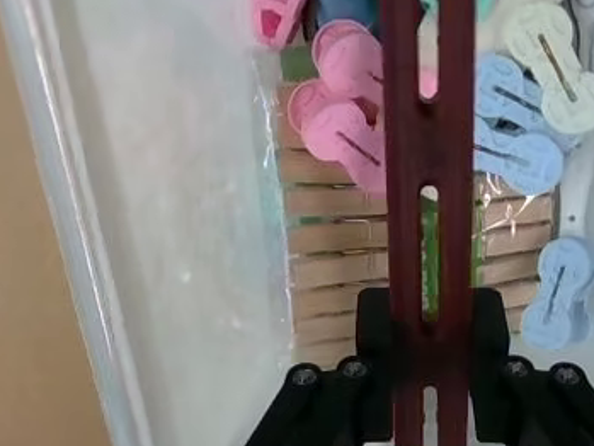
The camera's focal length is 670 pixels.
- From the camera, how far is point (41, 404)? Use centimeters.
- Approximately 46.8 cm.
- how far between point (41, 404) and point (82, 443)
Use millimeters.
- I get 39 mm.
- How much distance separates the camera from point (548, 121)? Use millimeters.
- Depth: 258 mm.
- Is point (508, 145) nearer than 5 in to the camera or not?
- No.
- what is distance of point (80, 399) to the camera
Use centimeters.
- I'd estimate 46.2 cm.
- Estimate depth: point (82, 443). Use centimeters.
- It's roughly 47.6 cm from the lens.
